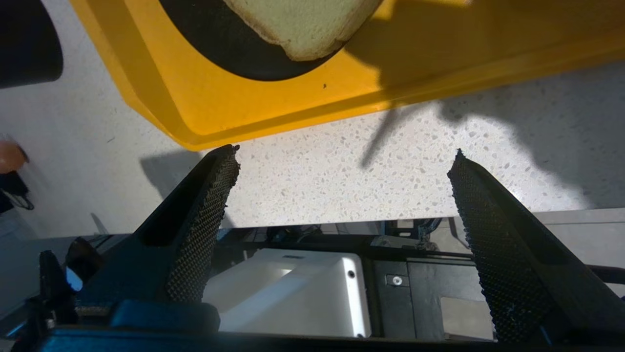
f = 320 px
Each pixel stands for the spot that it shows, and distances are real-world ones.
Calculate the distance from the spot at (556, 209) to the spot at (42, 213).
0.894 metres
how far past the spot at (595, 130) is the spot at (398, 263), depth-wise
0.225 metres
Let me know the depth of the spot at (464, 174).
0.114 metres
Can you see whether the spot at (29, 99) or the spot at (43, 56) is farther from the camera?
the spot at (29, 99)
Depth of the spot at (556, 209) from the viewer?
0.207 metres
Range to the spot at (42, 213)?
0.685 metres
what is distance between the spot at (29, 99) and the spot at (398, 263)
0.584 metres
